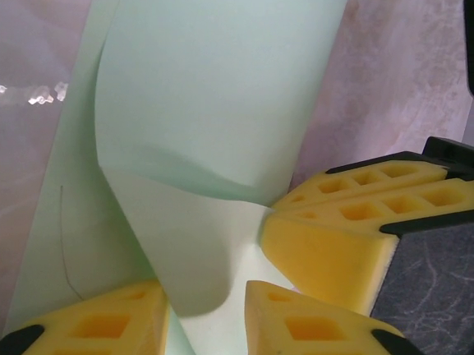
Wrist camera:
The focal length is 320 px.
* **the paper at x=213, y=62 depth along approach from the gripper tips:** 3 centimeters
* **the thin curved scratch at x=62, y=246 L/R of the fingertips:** left
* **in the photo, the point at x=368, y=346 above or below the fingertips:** below
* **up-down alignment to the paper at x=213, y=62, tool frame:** up by 6 centimeters
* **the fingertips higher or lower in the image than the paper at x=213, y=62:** lower
